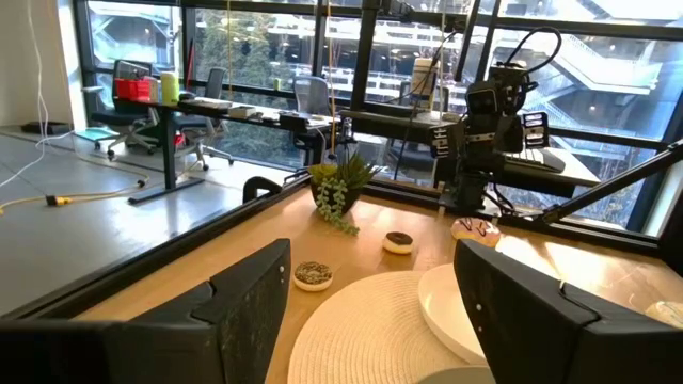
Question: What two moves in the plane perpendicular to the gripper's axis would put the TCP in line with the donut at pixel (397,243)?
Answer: right: 7.2 cm, then down: 20.2 cm

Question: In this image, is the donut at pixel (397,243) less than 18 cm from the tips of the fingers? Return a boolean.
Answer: false

